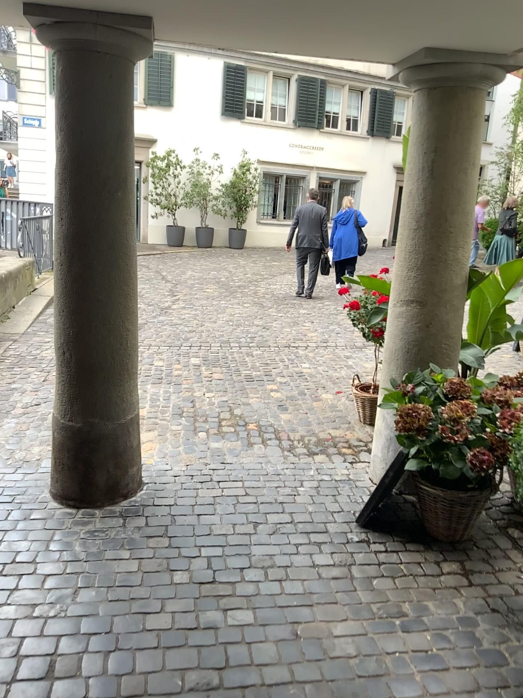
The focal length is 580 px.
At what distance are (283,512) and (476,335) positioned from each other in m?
1.70

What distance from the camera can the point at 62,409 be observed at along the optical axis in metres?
2.78

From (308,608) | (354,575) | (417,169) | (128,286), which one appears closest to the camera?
(308,608)

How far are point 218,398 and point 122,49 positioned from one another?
2704 millimetres

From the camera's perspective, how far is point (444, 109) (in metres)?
2.72

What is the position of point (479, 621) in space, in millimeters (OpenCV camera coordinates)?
(808, 1033, 2135)

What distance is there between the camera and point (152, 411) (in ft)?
13.6

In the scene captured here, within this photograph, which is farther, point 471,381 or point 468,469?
point 471,381

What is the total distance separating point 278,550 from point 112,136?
1.92 meters

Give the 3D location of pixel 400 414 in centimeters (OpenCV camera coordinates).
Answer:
(65, 34, 268)

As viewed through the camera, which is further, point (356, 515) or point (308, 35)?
point (356, 515)

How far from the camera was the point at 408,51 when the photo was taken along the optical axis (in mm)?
2605

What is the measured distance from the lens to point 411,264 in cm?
296

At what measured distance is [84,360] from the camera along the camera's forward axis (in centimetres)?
270

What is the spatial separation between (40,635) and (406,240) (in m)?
2.36

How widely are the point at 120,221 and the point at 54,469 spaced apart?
4.12 feet

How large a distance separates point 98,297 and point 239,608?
1442 millimetres

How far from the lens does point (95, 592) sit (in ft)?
7.15

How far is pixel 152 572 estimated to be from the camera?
7.58 feet

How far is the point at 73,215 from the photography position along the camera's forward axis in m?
2.59

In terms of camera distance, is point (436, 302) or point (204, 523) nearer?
point (204, 523)

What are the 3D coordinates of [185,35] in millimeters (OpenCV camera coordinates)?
(-331, -1345, 2547)

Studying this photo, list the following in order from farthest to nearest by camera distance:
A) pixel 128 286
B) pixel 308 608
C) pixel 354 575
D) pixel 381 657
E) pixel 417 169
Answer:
pixel 417 169
pixel 128 286
pixel 354 575
pixel 308 608
pixel 381 657
